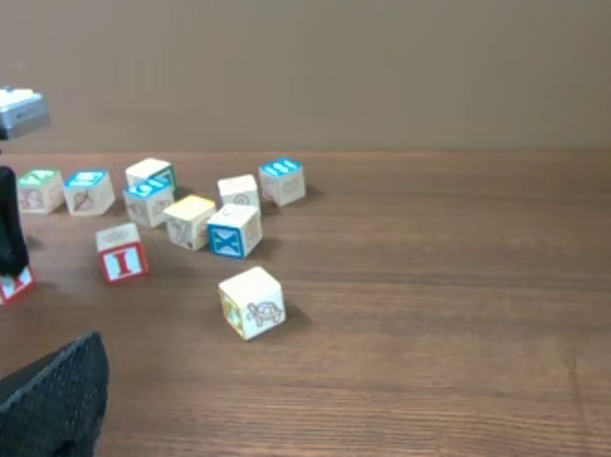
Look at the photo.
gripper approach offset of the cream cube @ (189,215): 0.33 m
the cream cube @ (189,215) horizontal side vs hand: left
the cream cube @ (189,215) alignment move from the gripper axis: left by 0.16 m; down by 0.17 m
